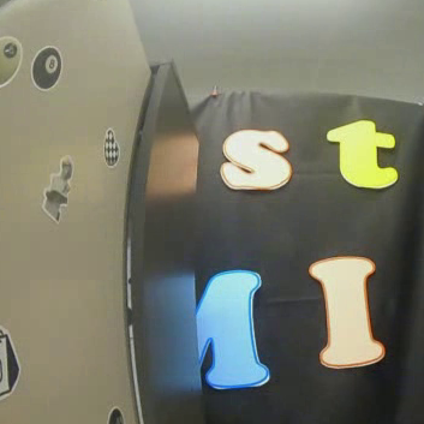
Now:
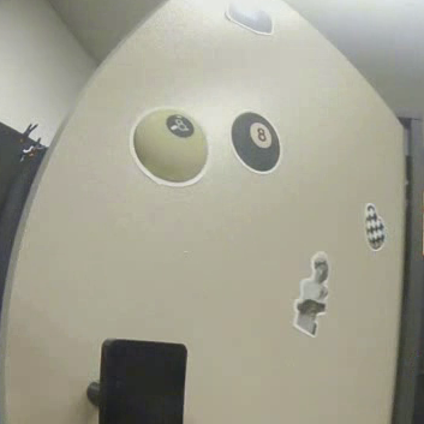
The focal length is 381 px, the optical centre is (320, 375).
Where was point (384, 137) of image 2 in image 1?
[120, 84]
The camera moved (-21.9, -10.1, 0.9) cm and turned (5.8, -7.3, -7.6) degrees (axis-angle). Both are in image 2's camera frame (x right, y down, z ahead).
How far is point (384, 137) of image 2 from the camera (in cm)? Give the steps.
Match in image 1: (120, 84)
Lens distortion: too large to triangulate
Depth ≈ 33.6 cm
